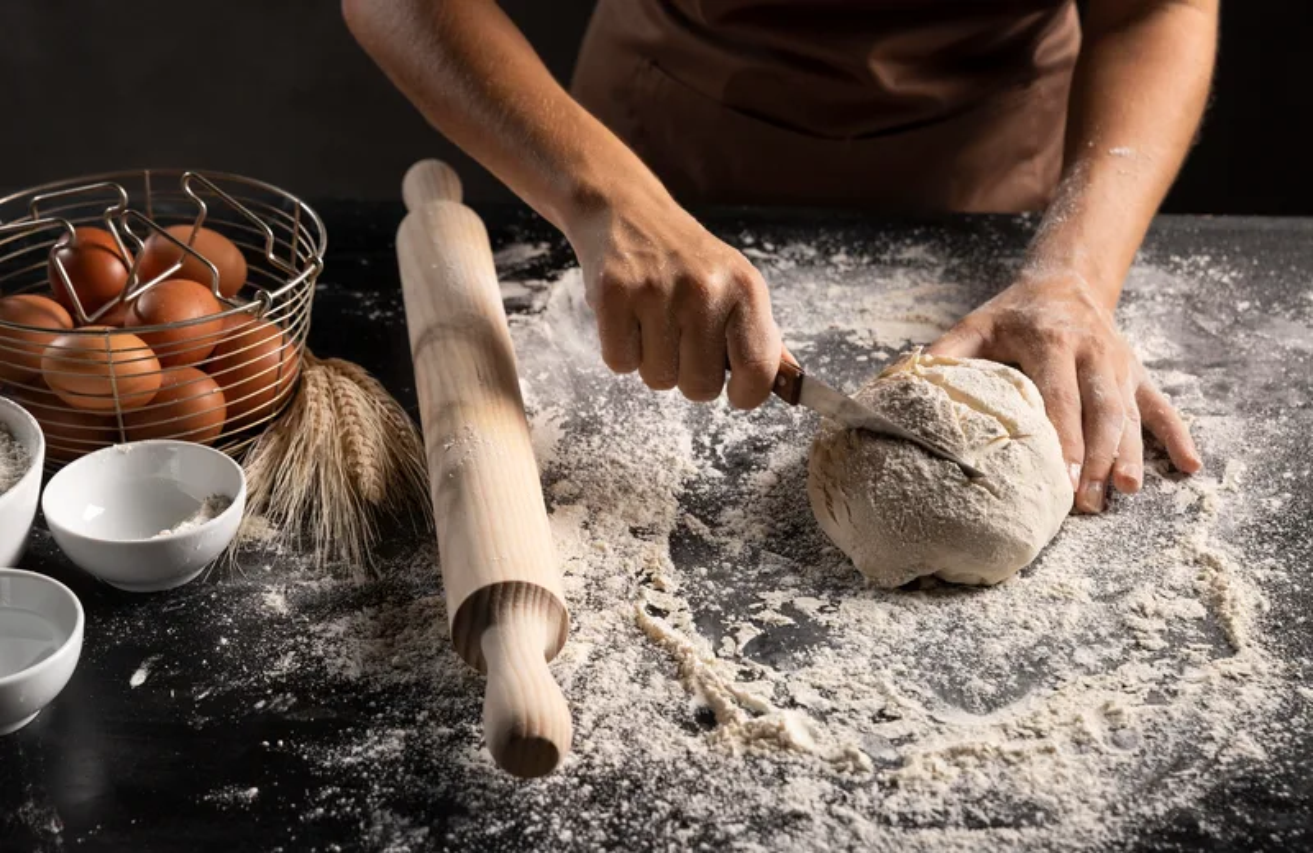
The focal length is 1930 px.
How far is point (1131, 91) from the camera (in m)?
1.162
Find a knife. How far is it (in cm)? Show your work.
Pixel: (852, 412)
Edges: (775, 376), (983, 474)
Apparent size = √((983 - 775)² + (474 - 376)²) = 230 px
Actual size ≈ 11.2 cm
Depth = focal length · actual size / apparent size = 1930 · 11.2 / 230 = 94.0 cm
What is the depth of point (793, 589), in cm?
91.7
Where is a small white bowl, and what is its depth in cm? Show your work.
Pixel: (145, 512)
Edges: (48, 524), (245, 499)
Apparent size = √((245 - 48)² + (524 - 499)²) = 199 px
Actual size ≈ 9.4 cm
Depth = focal length · actual size / apparent size = 1930 · 9.4 / 199 = 91.2 cm
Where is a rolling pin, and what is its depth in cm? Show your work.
Pixel: (481, 476)
Edges: (427, 161), (535, 771)
Apparent size = √((535 - 427)² + (771 - 161)²) = 619 px
Actual size ≈ 28.5 cm
Depth = focal length · actual size / apparent size = 1930 · 28.5 / 619 = 88.9 cm
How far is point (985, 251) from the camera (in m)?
1.208
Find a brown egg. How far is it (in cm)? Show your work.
Pixel: (102, 369)
Edges: (41, 363), (158, 376)
Apparent size = √((158 - 41)² + (376 - 363)²) = 118 px
Actual size ≈ 5.7 cm
Depth = focal length · actual size / apparent size = 1930 · 5.7 / 118 = 93.2 cm
